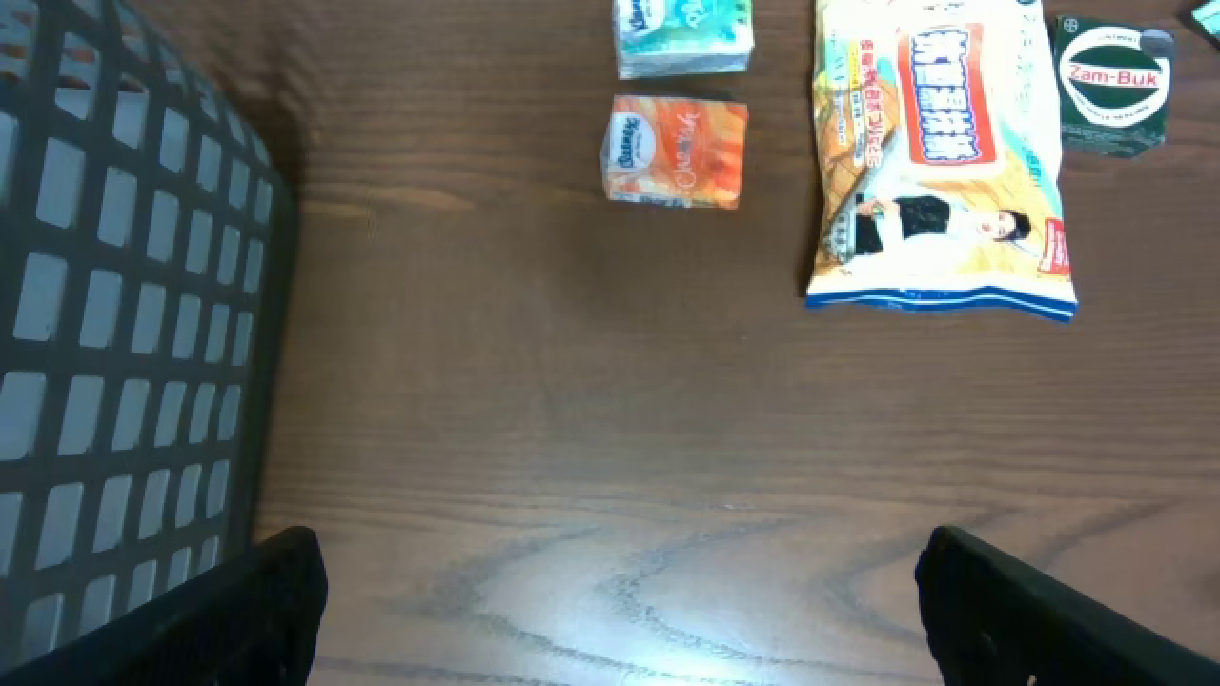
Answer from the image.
Always grabbing the rightmost remaining item in view, which of the small dark green packet at 1112,56 or the mint-green packet at 679,37 gets picked second? Answer: the mint-green packet
Listing the small dark green packet at 1112,56 and the orange Kleenex pack at 675,140 by position from left to right, someone accidentally reversed the order. Which ended up first, the small dark green packet at 1112,56 or the orange Kleenex pack at 675,140? Answer: the small dark green packet
